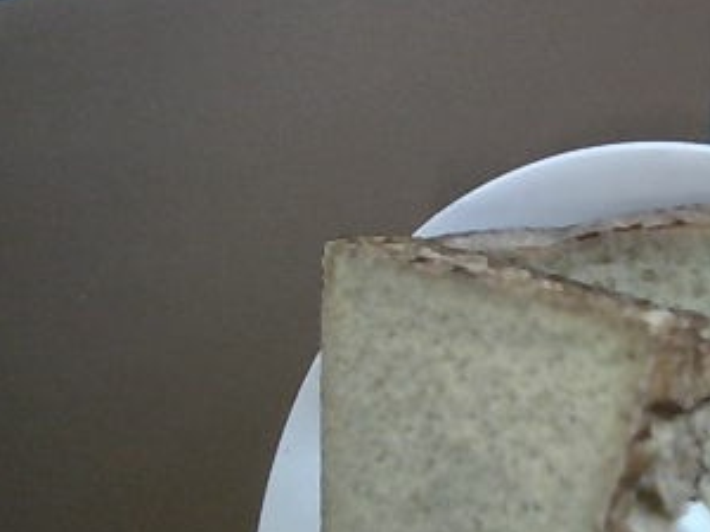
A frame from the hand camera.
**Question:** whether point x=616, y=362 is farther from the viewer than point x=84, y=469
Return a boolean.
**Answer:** False

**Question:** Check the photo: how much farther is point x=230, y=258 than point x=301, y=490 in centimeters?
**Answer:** Approx. 8.4 centimetres

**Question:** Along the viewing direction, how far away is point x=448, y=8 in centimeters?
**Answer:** Approx. 31.0 centimetres

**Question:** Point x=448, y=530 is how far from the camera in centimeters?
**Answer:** Approx. 17.3 centimetres

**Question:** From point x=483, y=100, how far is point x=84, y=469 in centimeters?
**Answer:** Approx. 20.7 centimetres

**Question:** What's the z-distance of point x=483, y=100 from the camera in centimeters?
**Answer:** Approx. 29.6 centimetres

